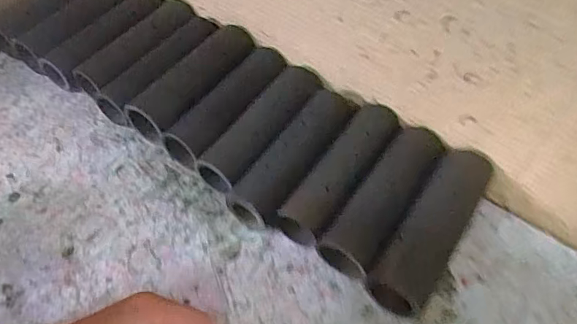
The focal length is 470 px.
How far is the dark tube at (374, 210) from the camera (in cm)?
48.8
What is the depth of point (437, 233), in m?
0.436
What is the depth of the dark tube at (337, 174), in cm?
51.2
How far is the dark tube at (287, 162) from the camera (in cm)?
52.4
